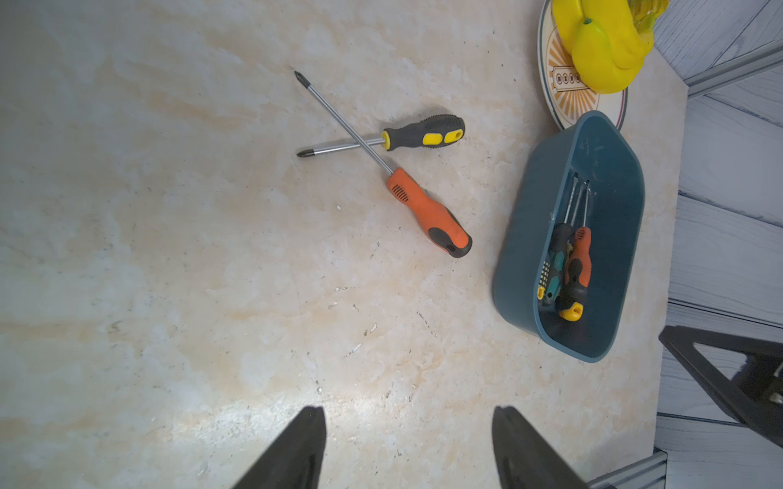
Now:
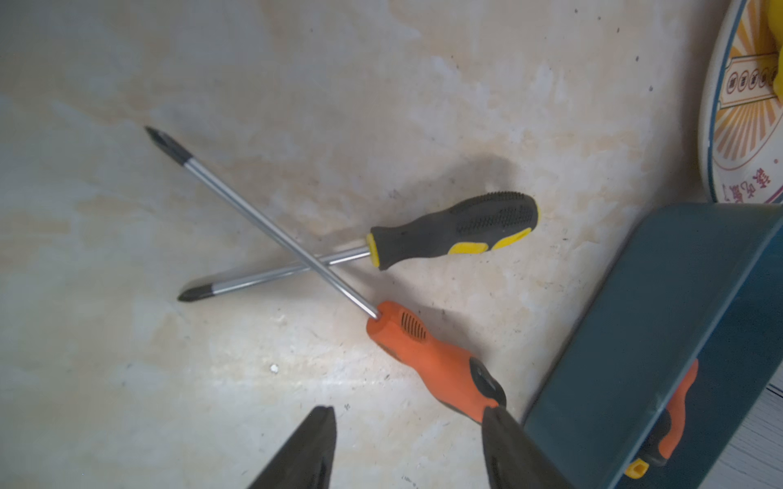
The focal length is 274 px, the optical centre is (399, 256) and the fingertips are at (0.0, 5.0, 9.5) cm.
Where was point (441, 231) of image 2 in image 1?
[417, 127]
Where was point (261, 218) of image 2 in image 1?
[337, 115]
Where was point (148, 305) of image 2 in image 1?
[282, 158]
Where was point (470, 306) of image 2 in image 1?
[441, 190]
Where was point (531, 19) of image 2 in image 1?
[444, 45]
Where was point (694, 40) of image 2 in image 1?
[530, 58]
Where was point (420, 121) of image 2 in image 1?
[400, 85]
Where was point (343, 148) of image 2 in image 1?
[366, 94]
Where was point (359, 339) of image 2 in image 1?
[381, 198]
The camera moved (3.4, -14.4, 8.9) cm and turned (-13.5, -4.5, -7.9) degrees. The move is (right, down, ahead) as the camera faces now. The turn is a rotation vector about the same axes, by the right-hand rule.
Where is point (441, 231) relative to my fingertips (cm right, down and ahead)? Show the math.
Same point in image 1: (417, 127)
Lens distortion: small, but non-square pixels can throw off triangulation
Depth by eye ≈ 11.5 cm
Right of the camera = (x - centre x) * depth / focal length = (441 - 399) * 11.5 / 274 = 1.8 cm
Down from the camera = (y - centre y) * depth / focal length = (231 - 256) * 11.5 / 274 = -1.0 cm
Offset = (right, down, depth) - fingertips = (1.8, -1.0, 11.5) - (0.0, 5.0, 9.5) = (1.8, -6.0, 2.0) cm
Would closing now pinch that exact spot? no
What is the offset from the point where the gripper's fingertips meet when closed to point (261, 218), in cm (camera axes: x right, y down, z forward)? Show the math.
Same point in image 1: (337, 115)
Lens distortion: small, but non-square pixels can throw off triangulation
Depth by eye ≈ 10.3 cm
Right of the camera = (x - centre x) * depth / focal length = (261 - 399) * 10.3 / 274 = -5.2 cm
Down from the camera = (y - centre y) * depth / focal length = (218 - 256) * 10.3 / 274 = -1.4 cm
Offset = (right, down, depth) - fingertips = (-5.2, -1.4, 10.3) - (0.0, 5.0, 9.5) = (-5.2, -6.4, 0.8) cm
Would closing now pinch that exact spot? no
